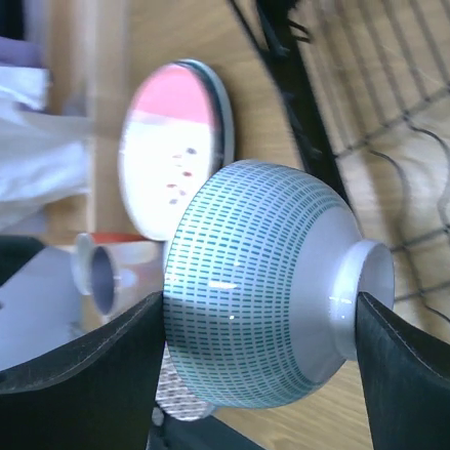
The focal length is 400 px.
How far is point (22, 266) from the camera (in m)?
0.381
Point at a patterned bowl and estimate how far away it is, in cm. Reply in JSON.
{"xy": [271, 260], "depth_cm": 13.5}
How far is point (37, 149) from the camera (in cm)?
59.0
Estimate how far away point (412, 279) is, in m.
0.323
